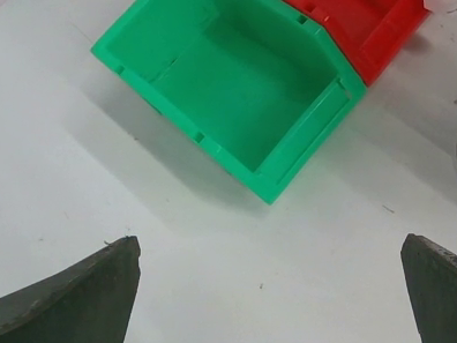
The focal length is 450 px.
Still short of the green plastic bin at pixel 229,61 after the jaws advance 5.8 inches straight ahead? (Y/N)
Y
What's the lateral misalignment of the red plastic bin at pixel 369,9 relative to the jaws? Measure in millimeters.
right 88 millimeters
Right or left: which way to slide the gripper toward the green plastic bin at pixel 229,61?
left
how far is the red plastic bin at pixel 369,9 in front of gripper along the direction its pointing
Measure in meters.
approximately 0.295 meters
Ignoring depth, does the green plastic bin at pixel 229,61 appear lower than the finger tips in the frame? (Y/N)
N
